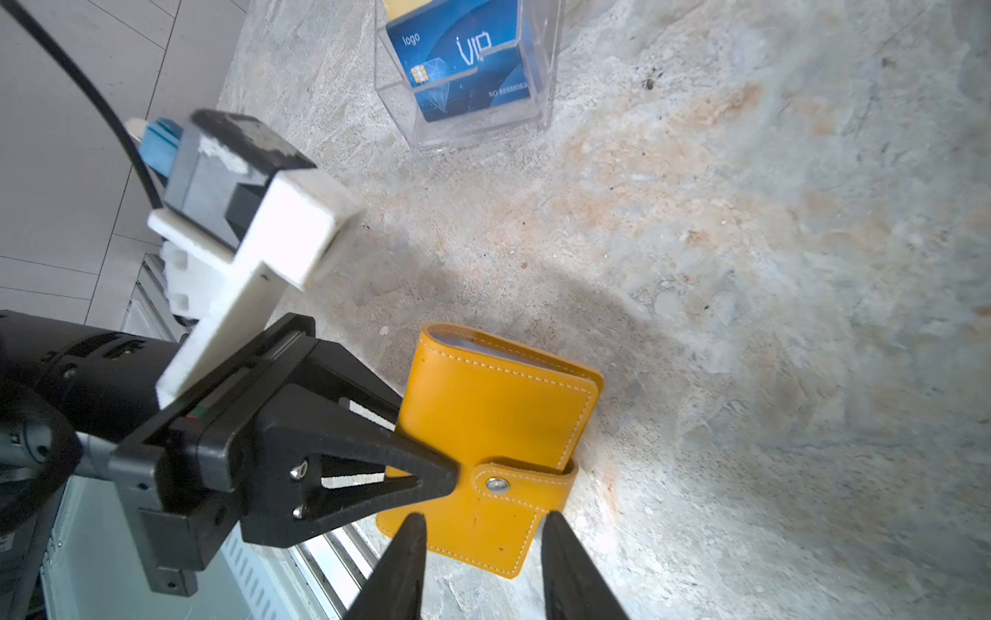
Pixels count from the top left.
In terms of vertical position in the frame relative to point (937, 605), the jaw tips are further up.
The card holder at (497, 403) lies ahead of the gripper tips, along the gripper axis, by 4.9 cm.
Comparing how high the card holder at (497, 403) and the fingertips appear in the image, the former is higher.
